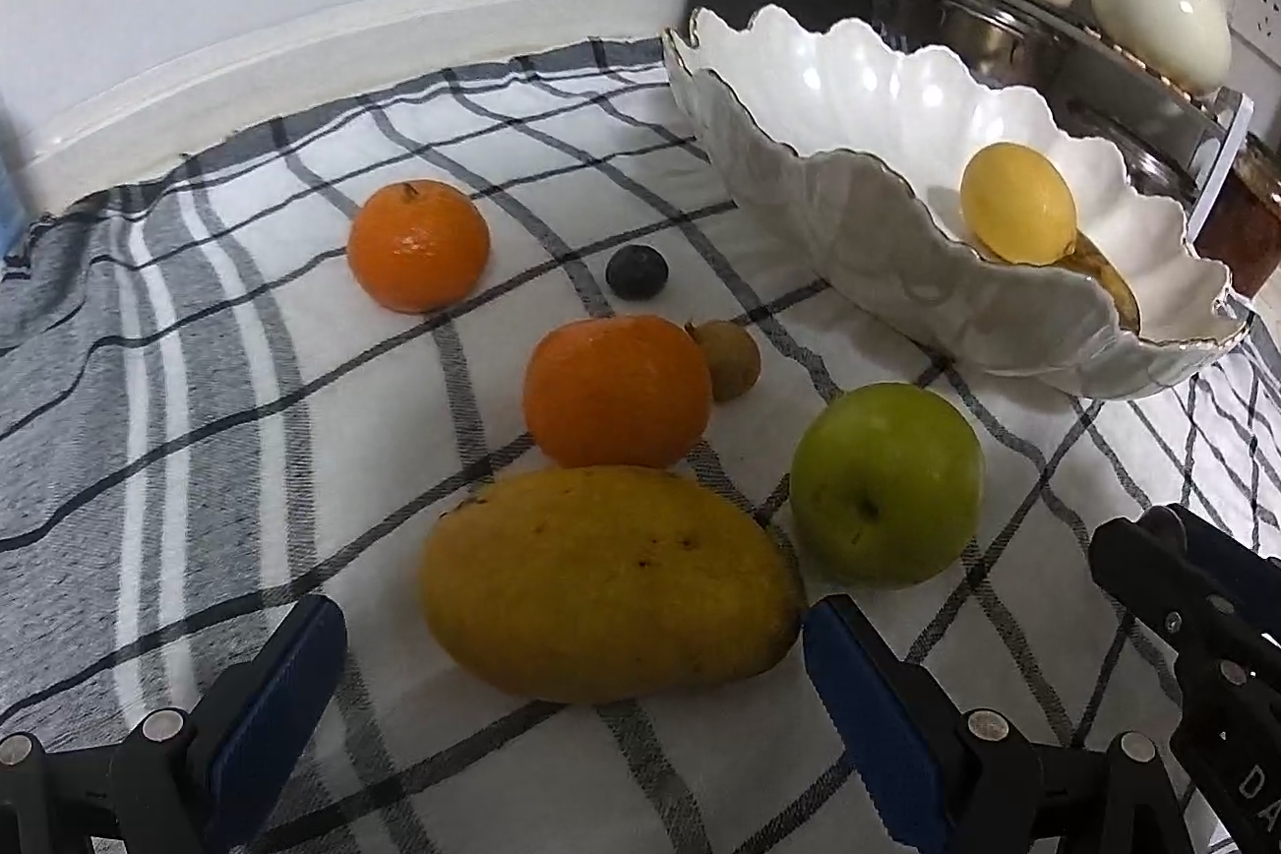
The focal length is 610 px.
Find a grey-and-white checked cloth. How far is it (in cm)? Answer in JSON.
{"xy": [190, 428], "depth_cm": 16.4}
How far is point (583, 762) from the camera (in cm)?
11.3
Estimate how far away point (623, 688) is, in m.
0.106
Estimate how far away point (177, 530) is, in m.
0.142
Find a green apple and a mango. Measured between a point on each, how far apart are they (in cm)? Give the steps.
Green apple: at (889, 468), depth ≈ 11.4 cm
Mango: at (583, 583), depth ≈ 10.4 cm
Gap in the image plane ≈ 6.7 cm
Depth gap = 11.4 - 10.4 = 1.0 cm
Distance = √(gap in the image plane² + depth gap²) = √(6.7² + 1.0²) = 6.8 cm
